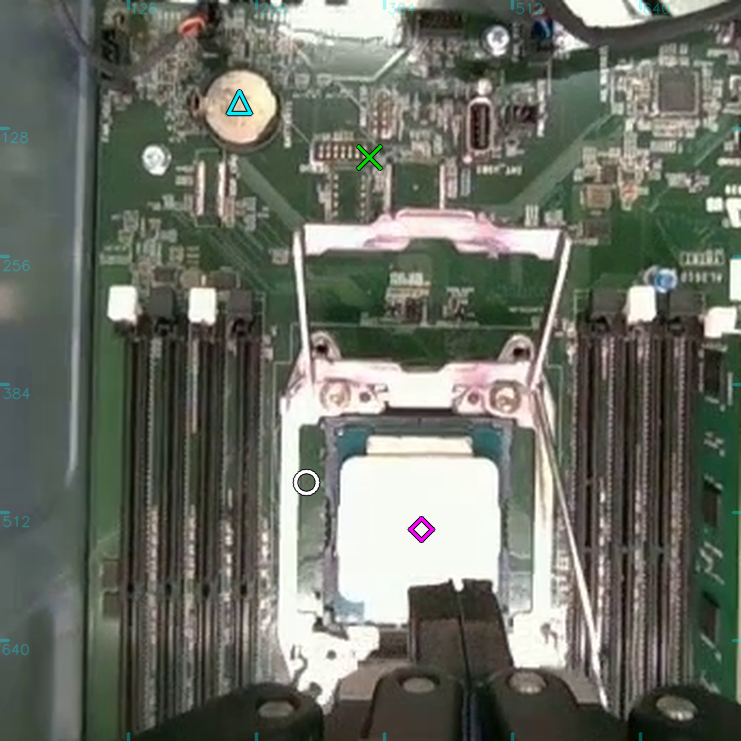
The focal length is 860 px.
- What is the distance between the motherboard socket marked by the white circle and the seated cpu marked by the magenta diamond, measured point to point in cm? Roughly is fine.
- Around 3 cm.
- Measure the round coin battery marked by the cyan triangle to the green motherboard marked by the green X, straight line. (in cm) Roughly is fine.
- Just about 4 cm.
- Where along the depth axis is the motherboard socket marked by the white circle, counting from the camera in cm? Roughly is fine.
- That's 24 cm.
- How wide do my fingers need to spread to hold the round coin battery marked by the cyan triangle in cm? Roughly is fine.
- Around 2 cm across.
